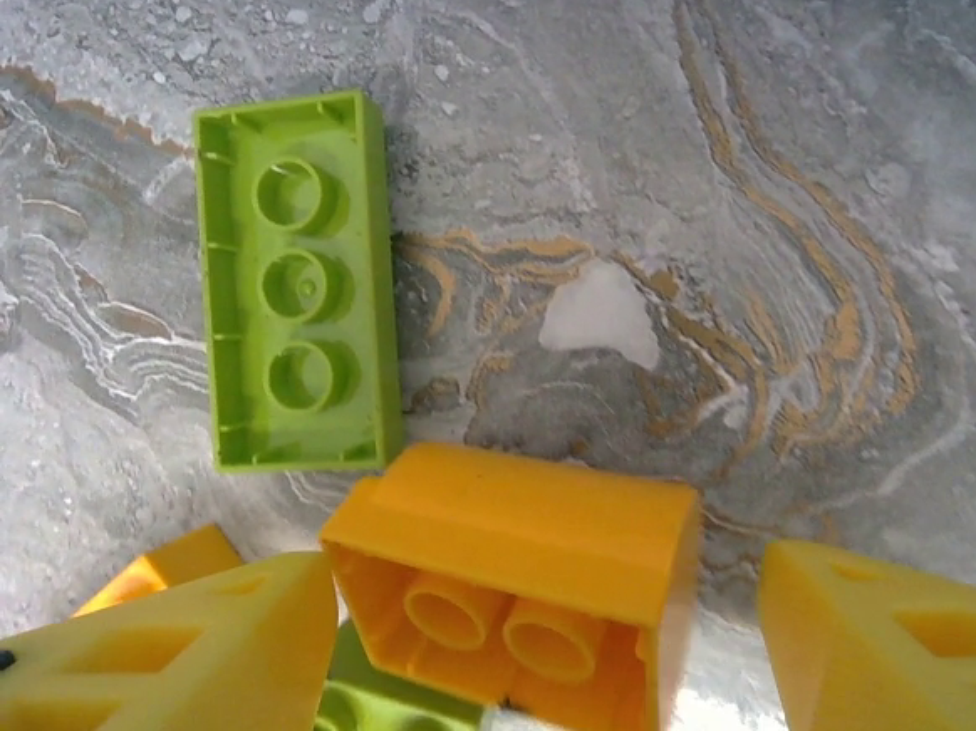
> Once the picture is rotated 180 degrees, which would have the smaller top-origin y pixel value, the orange lego located at (520,547) or the lime green lego located at (301,304)?
The orange lego.
> Should I tell a person facing the camera to turn to their left from the orange lego located at (520,547) to find the lime green lego located at (301,304)?
No.
> Would an arrow drawn from the gripper pointing away from the lime green lego located at (301,304) aim to the left or right?
Right.
